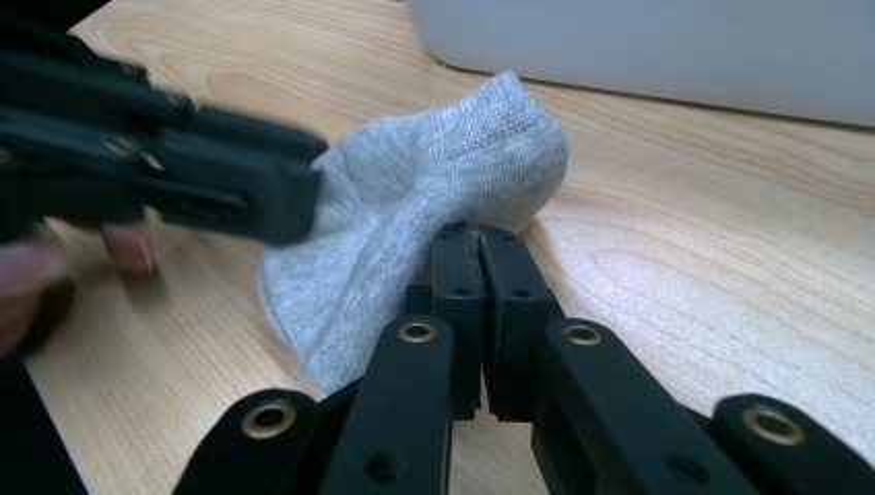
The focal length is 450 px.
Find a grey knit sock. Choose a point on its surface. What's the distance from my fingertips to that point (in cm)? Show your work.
Where the fingertips would meet: at (472, 273), depth ≈ 11.2 cm
Grey knit sock: at (438, 168), depth ≈ 8.9 cm
Ahead = object depth - fingertip depth = 8.9 - 11.2 = -2.3 cm
Right of the fingertips ≈ -0.8 cm
Down from the fingertips ≈ -2.2 cm
Distance = √(ahead² + right² + down²) = √((-2.3)² + (-0.8)² + (-2.2)²) = 3.3 cm
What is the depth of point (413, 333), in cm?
7.1
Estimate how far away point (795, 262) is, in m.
0.113
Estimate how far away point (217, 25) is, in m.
0.273
